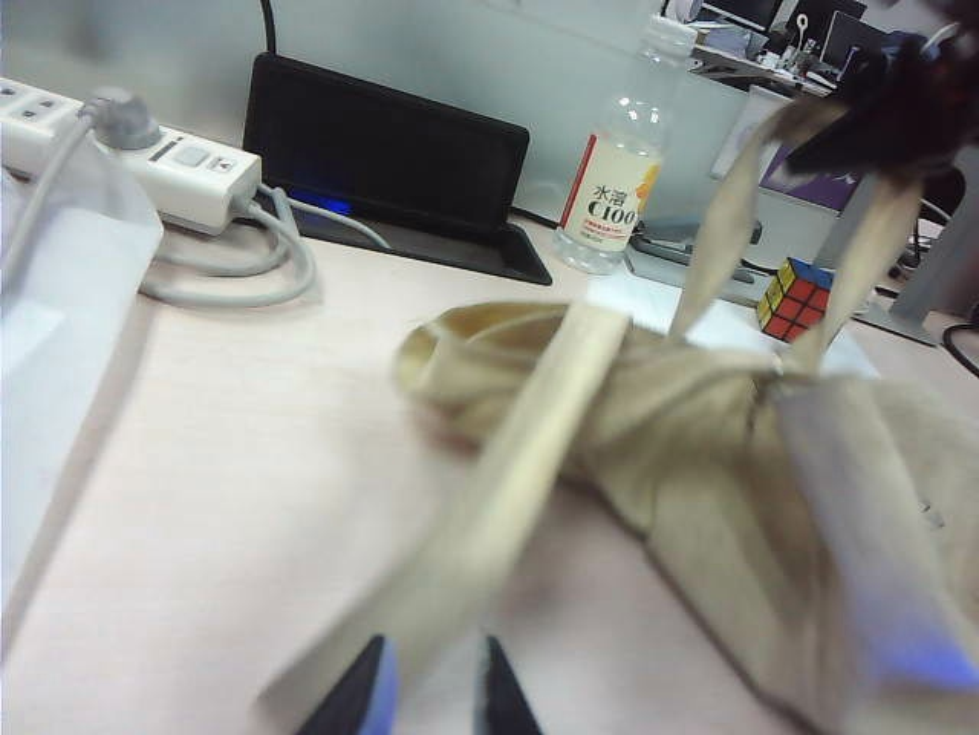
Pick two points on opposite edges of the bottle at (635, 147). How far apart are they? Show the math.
True size ≈ 6.1 cm
Edge pixels: (592, 132), (661, 157)
Apparent size = √((661 - 592)² + (157 - 132)²) = 73 px
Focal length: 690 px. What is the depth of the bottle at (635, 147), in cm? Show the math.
Depth = focal length × true size / apparent size = 690 × 6.1 / 73 = 57.7 cm
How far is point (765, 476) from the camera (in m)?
0.307
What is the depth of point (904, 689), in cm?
25.2
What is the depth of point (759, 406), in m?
0.311
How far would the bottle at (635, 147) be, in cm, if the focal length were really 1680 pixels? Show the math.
Depth = focal length × true size / apparent size = 1680 × 6.1 / 73 = 140.4 cm
